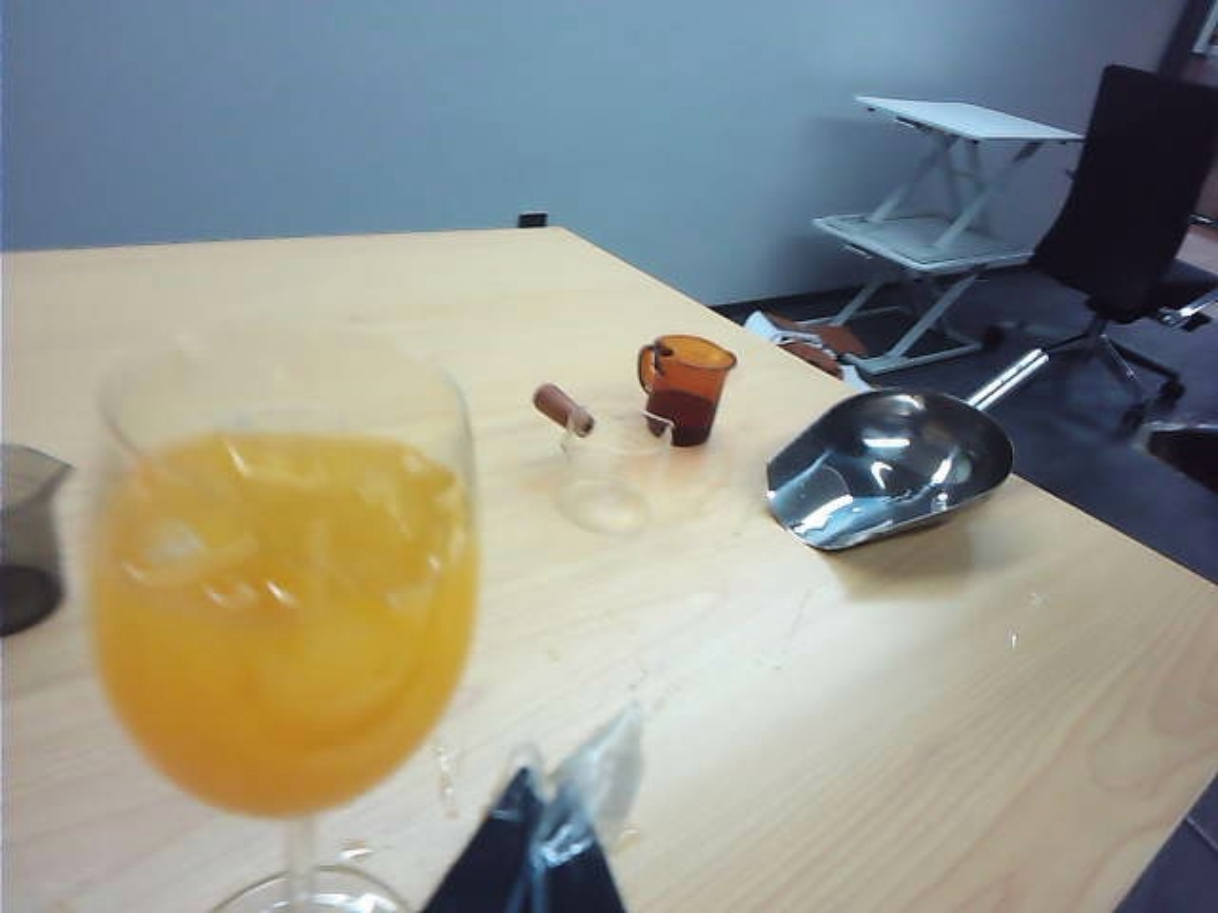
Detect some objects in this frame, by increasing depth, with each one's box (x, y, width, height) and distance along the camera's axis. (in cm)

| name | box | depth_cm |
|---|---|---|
| wine glass | [91, 325, 387, 588] | 16.2 |
| grey transparent pitcher | [0, 443, 70, 192] | 36.5 |
| amber glass measuring cup | [638, 335, 99, 112] | 57.4 |
| metal scoop | [767, 350, 280, 200] | 58.3 |
| black office chair | [1030, 65, 188, 357] | 223.0 |
| white standing desk | [805, 95, 278, 278] | 283.2 |

